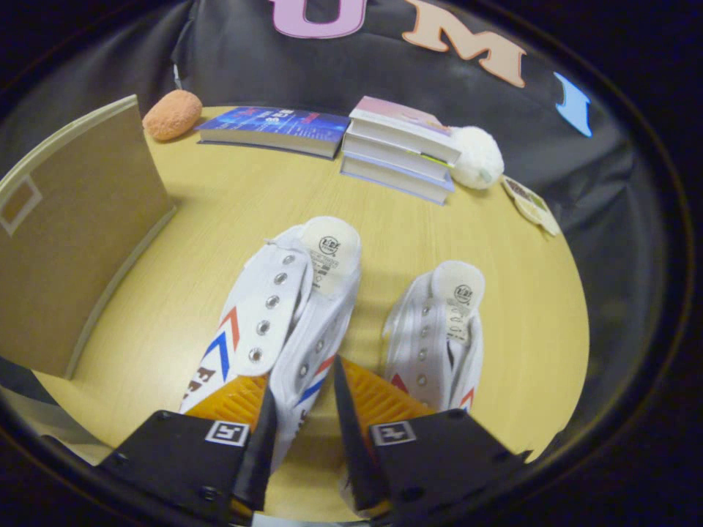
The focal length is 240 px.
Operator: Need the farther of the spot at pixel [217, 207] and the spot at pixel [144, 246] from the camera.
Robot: The spot at pixel [217, 207]
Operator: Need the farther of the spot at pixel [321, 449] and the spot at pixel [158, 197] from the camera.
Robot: The spot at pixel [158, 197]
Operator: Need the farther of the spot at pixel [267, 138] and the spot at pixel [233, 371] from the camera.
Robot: The spot at pixel [267, 138]
